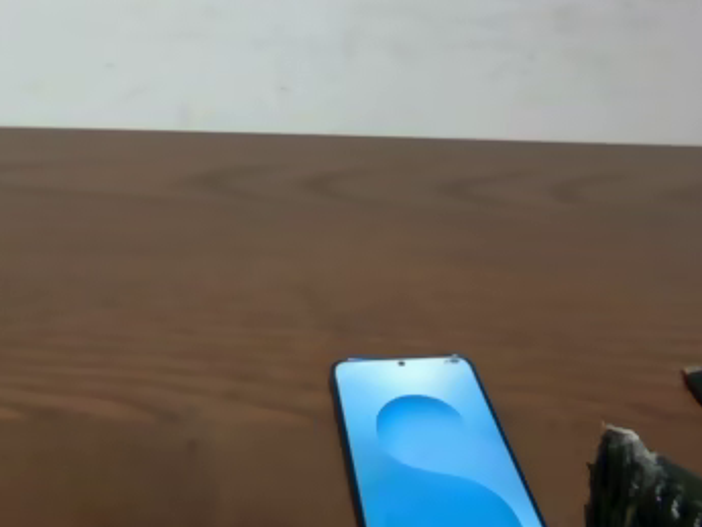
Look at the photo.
Tell me if the spot at pixel (542,72) is nearer to the camera than 100 centimeters. Answer: yep
How much farther than the spot at pixel (62,507) is the spot at pixel (108,275) from the camera? No need to be exact. Answer: 13 centimeters
how far away is the spot at pixel (540,66) from the camera in this shot
No need to be exact. Answer: 58 centimeters
How far does the spot at pixel (355,371) lie from the point of view of this shot? No need to be exact. Answer: 34 centimeters
Let me know the depth of the spot at pixel (64,90). No need to be exact. Answer: 54 centimeters
How far is the spot at pixel (178,186) from me, looking through this camera? No need to be exact. Answer: 50 centimeters
